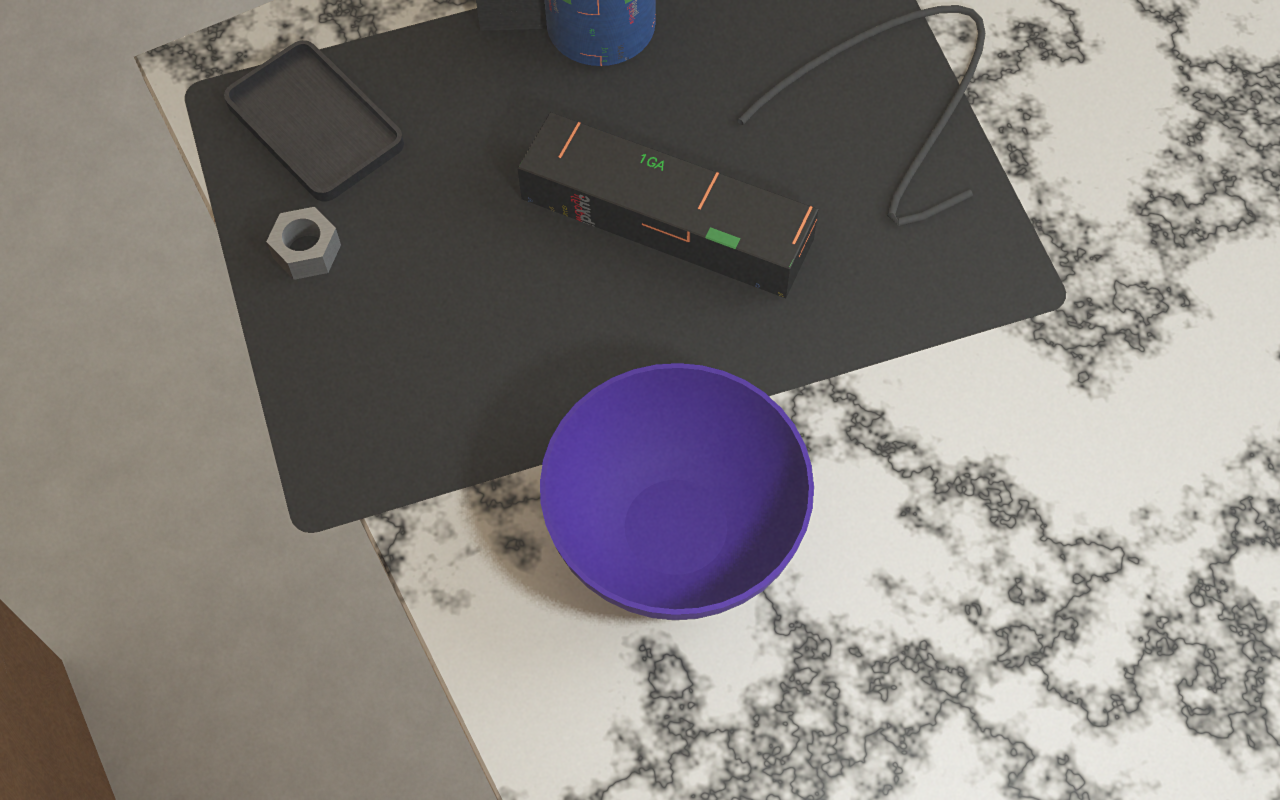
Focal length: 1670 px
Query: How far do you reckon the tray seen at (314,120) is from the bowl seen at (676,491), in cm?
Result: 36.5
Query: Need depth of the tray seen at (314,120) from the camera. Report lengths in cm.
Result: 112.6
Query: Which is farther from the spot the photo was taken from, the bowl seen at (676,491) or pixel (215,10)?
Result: pixel (215,10)
